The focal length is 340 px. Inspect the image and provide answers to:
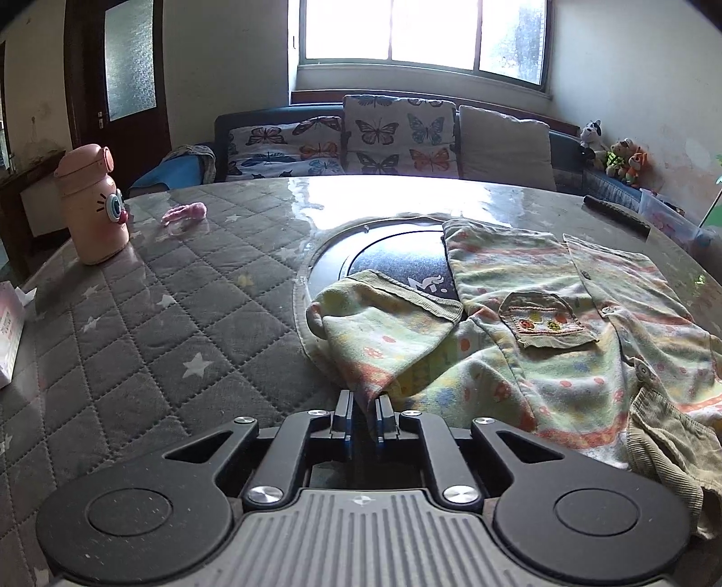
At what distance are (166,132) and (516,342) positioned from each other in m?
2.24

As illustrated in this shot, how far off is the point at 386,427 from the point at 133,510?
0.265 ft

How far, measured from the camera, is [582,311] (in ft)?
0.92

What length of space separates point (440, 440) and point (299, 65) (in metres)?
2.65

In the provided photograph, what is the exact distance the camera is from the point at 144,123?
5.392ft

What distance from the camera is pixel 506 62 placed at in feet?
6.59

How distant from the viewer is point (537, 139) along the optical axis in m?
1.58

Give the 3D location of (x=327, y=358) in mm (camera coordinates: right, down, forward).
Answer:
(-25, 28, 228)

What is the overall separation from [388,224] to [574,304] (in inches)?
9.40

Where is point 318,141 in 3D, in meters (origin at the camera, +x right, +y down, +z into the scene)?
(-0.238, -0.907, 1.554)

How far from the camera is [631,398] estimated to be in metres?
0.19

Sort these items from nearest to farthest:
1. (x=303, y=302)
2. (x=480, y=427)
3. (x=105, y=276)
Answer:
1. (x=480, y=427)
2. (x=303, y=302)
3. (x=105, y=276)

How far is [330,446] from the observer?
0.10 metres

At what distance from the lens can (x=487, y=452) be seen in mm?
80

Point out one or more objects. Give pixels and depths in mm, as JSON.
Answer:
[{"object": "quilted table", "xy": [149, 325], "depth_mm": 248}, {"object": "pink bottle", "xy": [93, 203], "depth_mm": 290}]

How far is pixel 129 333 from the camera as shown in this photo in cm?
24.0

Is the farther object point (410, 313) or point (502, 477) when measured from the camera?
point (410, 313)

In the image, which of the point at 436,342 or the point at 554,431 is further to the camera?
the point at 436,342
